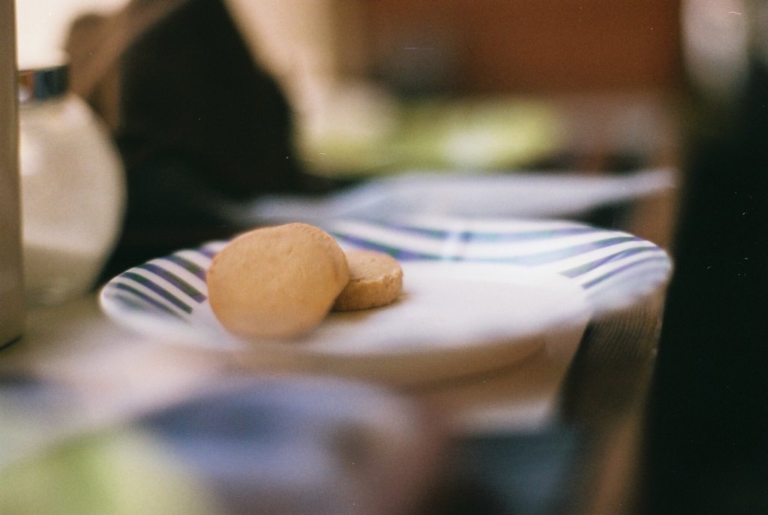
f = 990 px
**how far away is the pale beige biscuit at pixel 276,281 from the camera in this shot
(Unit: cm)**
Looks like 37.8 cm.

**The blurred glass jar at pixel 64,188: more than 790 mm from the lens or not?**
no

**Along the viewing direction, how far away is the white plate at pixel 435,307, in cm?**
The white plate at pixel 435,307 sits about 40.9 cm away.

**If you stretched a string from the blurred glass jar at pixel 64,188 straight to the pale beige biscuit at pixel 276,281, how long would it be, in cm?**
It comes to 13.8 cm.

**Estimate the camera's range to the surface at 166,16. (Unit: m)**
The depth is 0.533 m.

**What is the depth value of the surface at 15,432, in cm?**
Somewhere near 32.5 cm.

